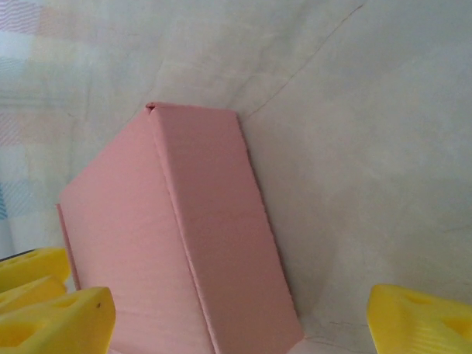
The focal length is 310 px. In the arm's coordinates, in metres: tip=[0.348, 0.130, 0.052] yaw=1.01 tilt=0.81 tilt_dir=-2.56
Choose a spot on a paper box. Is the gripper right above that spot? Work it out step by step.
Paper box: at (163, 216)
Going straight down, the gripper lands at: (309, 262)
Offset right in the picture: about -0.033 m
Offset up in the picture: about 0.022 m
Picture right, in the arm's axes = (cos(yaw), sin(yaw)) = (cos(1.01), sin(1.01)) = (0.532, 0.847)
Picture up, in the arm's axes = (-sin(yaw), cos(yaw)) = (-0.847, 0.532)
Move = offset right * picture right + offset up * picture up = -0.033 * (0.532, 0.847) + 0.022 * (-0.847, 0.532) = (-0.036, -0.016) m
Goal = tip + move = (0.348, 0.130) + (-0.036, -0.016) = (0.312, 0.114) m
Distance to move = sqrt((-0.036)^2 + (-0.016)^2) = 0.039 m
Lined up (within 0.02 m)? 0.039 >= 0.02, so no
